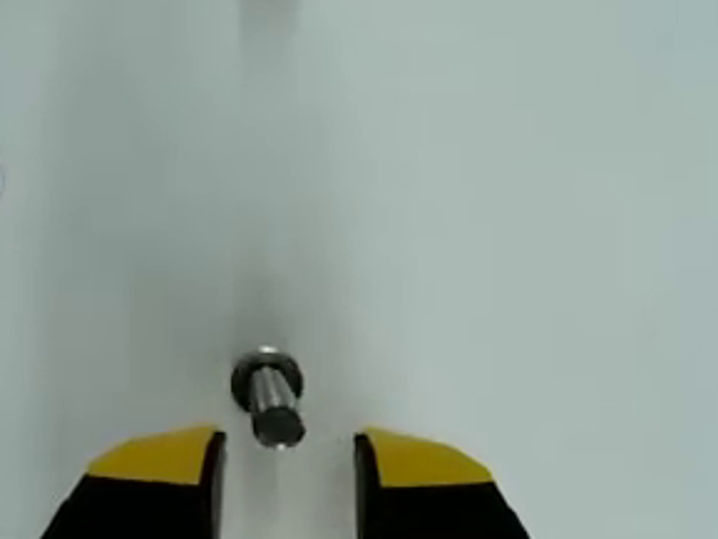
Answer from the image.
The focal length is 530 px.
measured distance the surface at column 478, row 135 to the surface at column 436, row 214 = 0.031 m.
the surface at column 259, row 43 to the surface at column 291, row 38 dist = 0.011 m.
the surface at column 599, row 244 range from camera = 0.174 m.
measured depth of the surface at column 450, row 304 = 0.159 m.
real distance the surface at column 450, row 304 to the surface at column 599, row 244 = 0.062 m.
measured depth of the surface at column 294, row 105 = 0.152 m.
